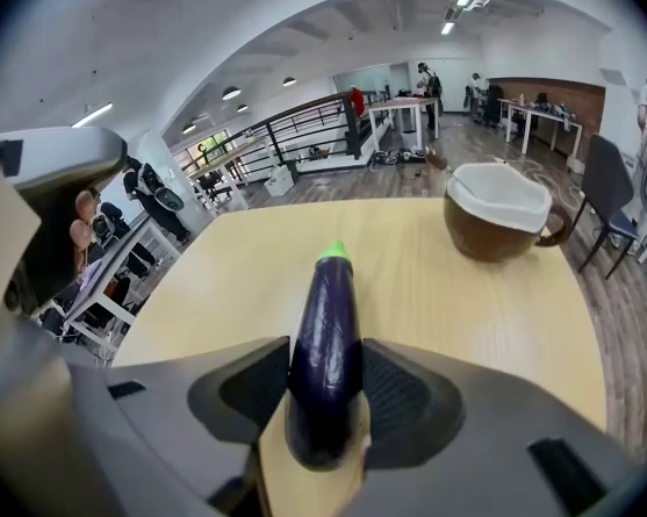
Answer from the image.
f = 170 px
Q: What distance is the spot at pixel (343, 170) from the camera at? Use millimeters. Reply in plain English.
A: In camera coordinates, the spot at pixel (343, 170) has a depth of 2357 mm.
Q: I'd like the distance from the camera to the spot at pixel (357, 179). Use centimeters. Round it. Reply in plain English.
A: The spot at pixel (357, 179) sits 201 cm from the camera.
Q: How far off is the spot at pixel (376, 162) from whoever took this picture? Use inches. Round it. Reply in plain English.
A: The spot at pixel (376, 162) has a depth from the camera of 87 in.
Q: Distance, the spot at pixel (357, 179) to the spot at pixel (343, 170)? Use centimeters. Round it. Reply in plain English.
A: distance from the spot at pixel (357, 179) to the spot at pixel (343, 170) is roughly 49 cm
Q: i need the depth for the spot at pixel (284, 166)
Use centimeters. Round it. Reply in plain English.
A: The z-distance from the camera to the spot at pixel (284, 166) is 224 cm.
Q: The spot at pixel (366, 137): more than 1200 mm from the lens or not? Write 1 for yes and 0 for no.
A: 1
